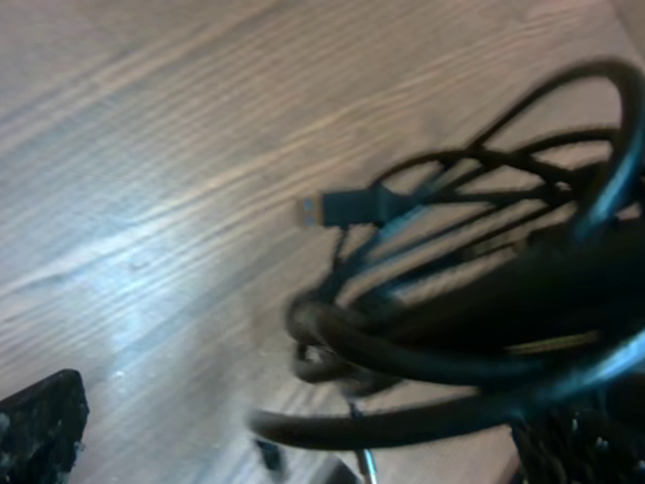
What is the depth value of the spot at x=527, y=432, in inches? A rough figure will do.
Roughly 4 inches from the viewpoint.
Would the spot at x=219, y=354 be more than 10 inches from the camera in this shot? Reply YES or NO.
YES
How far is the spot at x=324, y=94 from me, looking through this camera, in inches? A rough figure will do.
I'd estimate 16 inches.
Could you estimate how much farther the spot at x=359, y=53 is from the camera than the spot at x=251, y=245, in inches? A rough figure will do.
By about 4 inches.
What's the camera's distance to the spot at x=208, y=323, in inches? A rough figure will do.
Close to 12 inches.
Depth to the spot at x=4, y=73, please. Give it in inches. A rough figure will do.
Roughly 11 inches from the viewpoint.
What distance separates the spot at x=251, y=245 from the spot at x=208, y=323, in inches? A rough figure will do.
Approximately 3 inches.
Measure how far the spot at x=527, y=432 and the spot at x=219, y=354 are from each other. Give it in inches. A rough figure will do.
Roughly 10 inches in a straight line.
